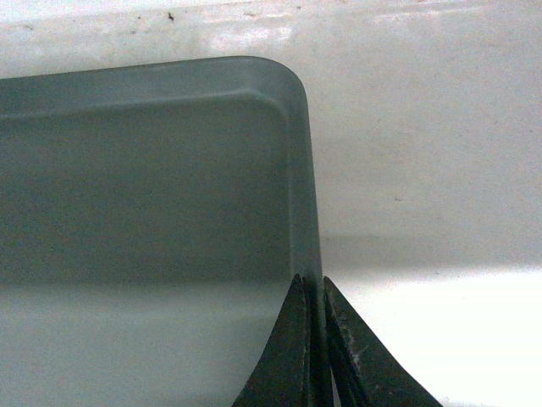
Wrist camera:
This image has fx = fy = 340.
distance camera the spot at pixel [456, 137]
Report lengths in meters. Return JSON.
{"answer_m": 0.167}
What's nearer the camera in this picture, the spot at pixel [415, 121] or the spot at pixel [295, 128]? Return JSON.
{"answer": "spot at pixel [295, 128]"}
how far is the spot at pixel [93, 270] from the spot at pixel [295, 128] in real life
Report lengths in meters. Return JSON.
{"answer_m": 0.093}
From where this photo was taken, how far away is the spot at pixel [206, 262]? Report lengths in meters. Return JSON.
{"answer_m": 0.115}
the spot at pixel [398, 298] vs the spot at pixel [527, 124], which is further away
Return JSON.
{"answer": "spot at pixel [527, 124]"}
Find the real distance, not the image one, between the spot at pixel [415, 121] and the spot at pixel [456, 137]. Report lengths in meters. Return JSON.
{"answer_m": 0.021}
